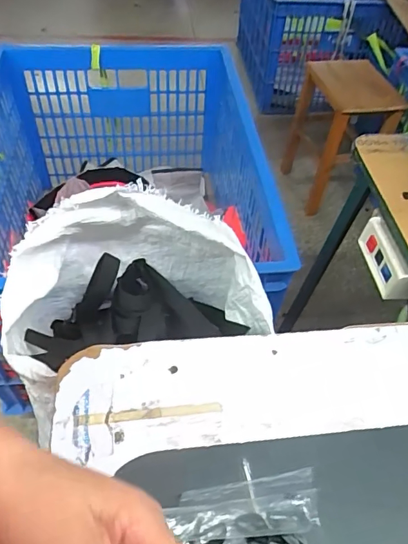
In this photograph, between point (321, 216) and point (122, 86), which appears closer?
point (122, 86)

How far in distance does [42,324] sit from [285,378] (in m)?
0.424

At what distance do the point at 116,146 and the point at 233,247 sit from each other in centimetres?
93.4

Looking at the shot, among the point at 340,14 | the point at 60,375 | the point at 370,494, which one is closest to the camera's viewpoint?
the point at 370,494

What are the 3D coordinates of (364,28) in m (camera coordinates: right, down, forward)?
(0.668, -1.016, 1.870)

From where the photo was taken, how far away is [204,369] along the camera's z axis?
447 mm

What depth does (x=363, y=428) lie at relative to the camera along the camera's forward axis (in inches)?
16.58

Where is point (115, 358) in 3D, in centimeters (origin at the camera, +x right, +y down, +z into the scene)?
(-8.8, 8.5, 44.8)

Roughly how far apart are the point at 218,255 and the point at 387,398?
29.6cm

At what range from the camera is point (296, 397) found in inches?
17.16

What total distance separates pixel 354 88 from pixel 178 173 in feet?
2.342

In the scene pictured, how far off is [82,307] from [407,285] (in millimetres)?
461

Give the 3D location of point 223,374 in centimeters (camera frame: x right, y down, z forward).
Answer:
(2.0, 10.1, 44.4)

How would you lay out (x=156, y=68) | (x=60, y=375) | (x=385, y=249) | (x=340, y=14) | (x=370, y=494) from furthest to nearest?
(x=340, y=14), (x=156, y=68), (x=385, y=249), (x=60, y=375), (x=370, y=494)

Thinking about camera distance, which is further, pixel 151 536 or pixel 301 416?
pixel 301 416

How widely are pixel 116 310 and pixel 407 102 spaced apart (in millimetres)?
1257

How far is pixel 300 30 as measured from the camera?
1842 millimetres

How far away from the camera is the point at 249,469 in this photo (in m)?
0.390

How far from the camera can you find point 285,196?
167.7 cm

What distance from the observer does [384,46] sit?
181.0 centimetres

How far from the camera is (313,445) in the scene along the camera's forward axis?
409 millimetres

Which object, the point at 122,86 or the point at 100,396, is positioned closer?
the point at 100,396

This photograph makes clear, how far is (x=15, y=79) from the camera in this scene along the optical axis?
45.86 inches
